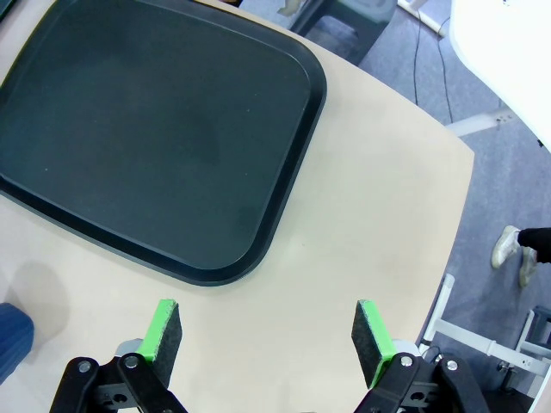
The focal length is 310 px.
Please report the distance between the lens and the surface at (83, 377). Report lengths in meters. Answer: about 0.077 meters
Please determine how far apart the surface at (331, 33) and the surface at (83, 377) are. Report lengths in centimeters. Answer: about 131.1 centimeters
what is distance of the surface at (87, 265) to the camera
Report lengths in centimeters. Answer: about 26.5 centimeters
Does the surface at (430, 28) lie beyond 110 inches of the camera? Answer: no
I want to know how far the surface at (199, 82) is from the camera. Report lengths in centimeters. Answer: about 28.9 centimeters
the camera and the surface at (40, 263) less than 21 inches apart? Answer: yes
